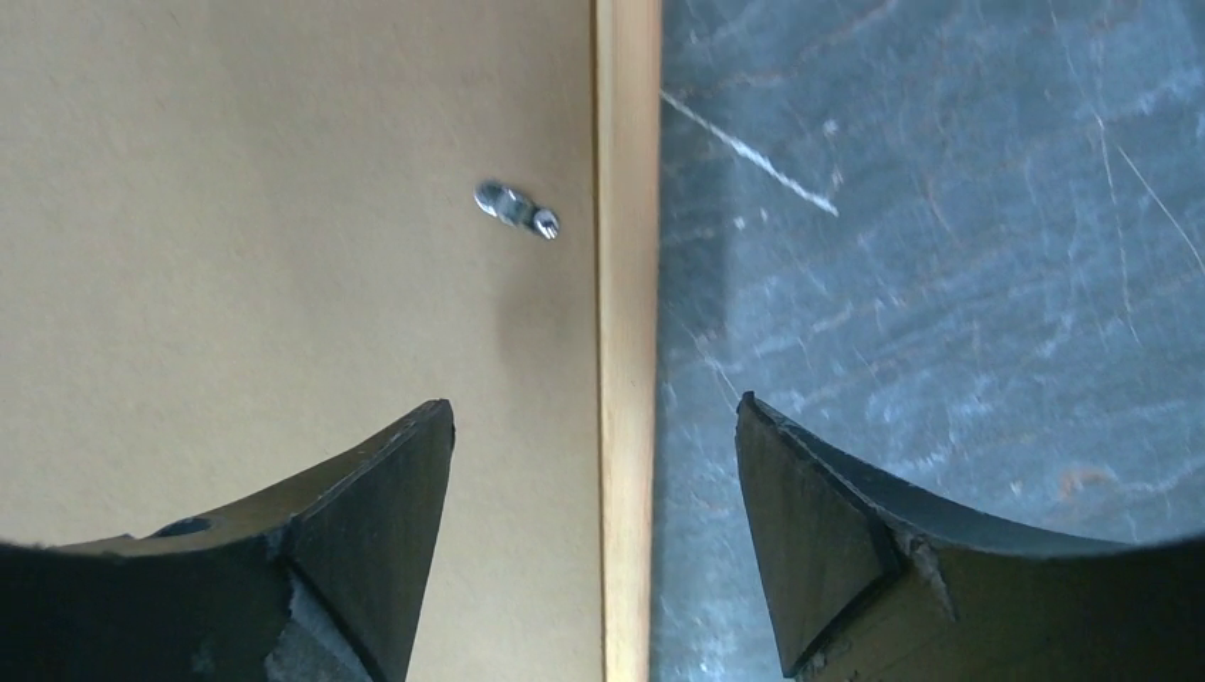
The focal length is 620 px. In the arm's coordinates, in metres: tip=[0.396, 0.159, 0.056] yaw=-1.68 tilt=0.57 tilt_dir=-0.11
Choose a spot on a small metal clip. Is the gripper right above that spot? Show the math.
Small metal clip: pixel (503, 205)
Spot straight below the gripper: (593, 357)
Gap right in the picture ≈ -0.025 m
Gap up in the picture ≈ 0.045 m
Picture right, in the arm's axes = (cos(yaw), sin(yaw)) = (cos(-1.68), sin(-1.68)) = (-0.109, -0.994)
Picture up, in the arm's axes = (-sin(yaw), cos(yaw)) = (0.994, -0.109)
Move = gap right · picture right + gap up · picture up = -0.025 · (-0.109, -0.994) + 0.045 · (0.994, -0.109) = (0.047, 0.020) m
Target = tip + move = (0.396, 0.159) + (0.047, 0.020) = (0.443, 0.179) m
Distance to move = √(0.047² + 0.020²) = 0.051 m
Lined up (within 0.02 m)? 0.051 ≥ 0.02, so no
